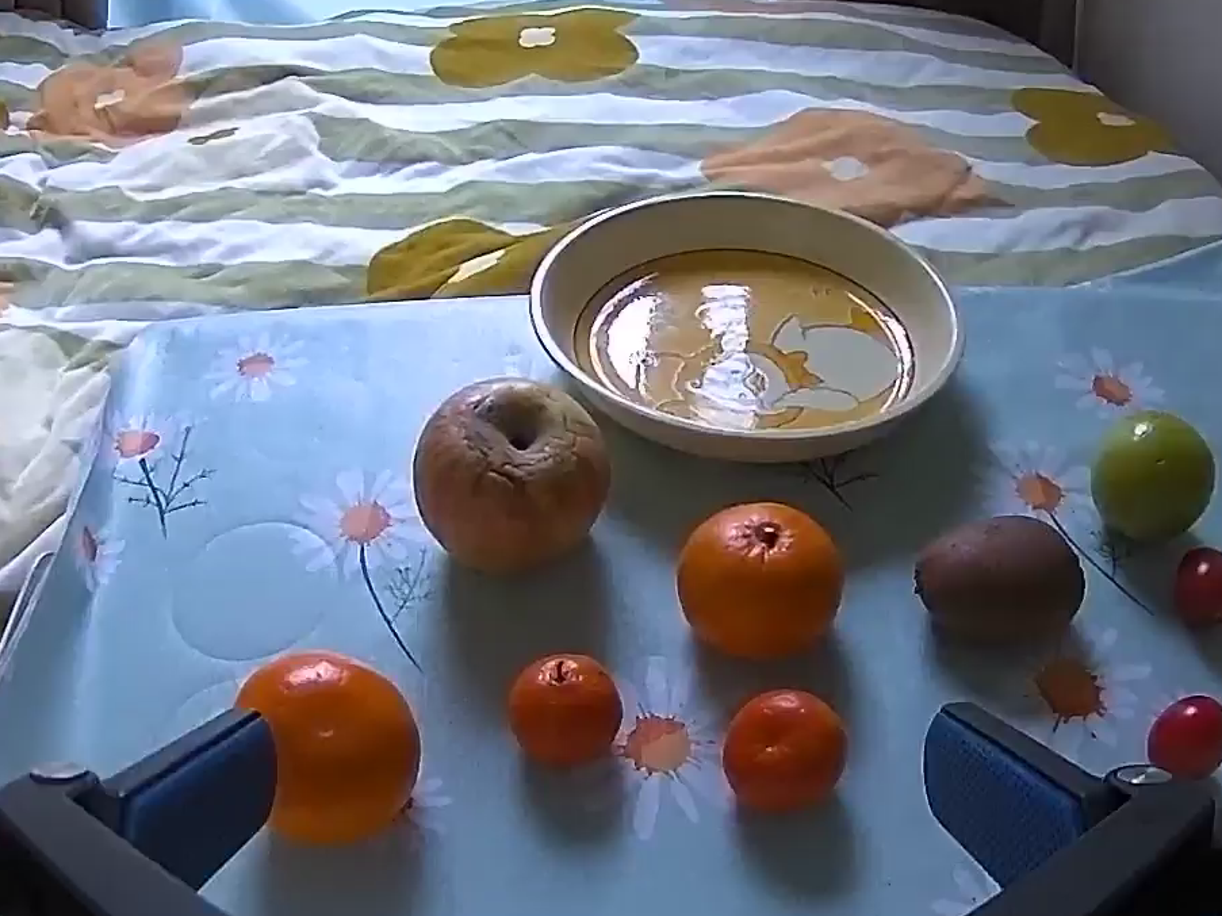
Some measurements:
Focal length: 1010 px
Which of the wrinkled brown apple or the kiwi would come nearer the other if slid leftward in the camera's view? the kiwi
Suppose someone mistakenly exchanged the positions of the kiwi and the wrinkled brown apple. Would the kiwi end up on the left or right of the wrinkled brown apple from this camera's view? left
